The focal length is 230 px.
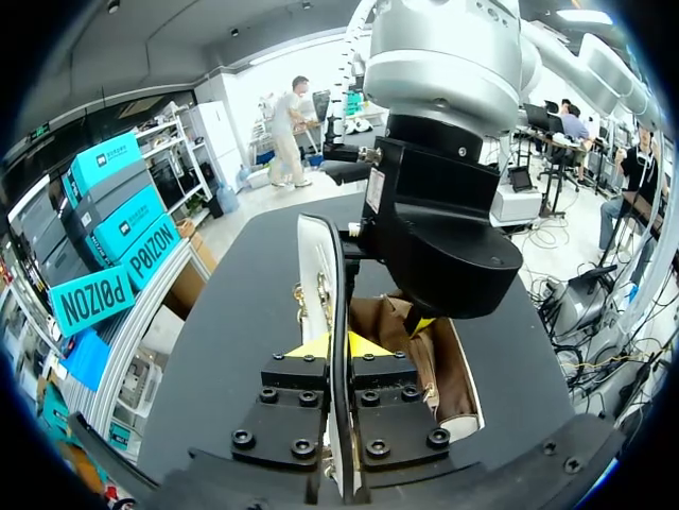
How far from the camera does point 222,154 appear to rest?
3.384 meters

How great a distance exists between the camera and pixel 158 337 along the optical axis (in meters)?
0.842

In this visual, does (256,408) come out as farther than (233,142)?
No

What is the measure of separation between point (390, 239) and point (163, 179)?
3465 mm

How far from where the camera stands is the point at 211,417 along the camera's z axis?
0.797 ft

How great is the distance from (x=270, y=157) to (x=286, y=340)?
182.03 inches

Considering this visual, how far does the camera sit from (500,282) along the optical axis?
0.082 metres

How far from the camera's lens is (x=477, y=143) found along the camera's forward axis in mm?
103

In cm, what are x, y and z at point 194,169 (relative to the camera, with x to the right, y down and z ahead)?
(-229.4, -132.8, 285.5)

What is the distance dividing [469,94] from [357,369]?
13.7 centimetres

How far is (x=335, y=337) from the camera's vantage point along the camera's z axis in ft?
0.319

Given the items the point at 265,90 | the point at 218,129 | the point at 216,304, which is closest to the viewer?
the point at 216,304

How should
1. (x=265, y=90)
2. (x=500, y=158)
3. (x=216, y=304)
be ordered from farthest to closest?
(x=265, y=90), (x=500, y=158), (x=216, y=304)

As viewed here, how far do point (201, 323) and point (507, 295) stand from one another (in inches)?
24.19

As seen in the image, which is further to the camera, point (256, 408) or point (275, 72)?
point (275, 72)

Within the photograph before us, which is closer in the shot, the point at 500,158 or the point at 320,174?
the point at 500,158

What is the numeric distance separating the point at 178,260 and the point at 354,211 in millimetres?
788

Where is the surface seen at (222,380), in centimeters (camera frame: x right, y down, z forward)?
(-19.8, 21.6, 29.8)

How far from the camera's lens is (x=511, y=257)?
89 mm

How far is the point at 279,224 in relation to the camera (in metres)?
0.693

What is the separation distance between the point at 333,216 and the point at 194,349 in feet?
1.650

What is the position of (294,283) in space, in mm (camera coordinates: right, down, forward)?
(-93, 62, 460)

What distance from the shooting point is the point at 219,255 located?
90.07 inches
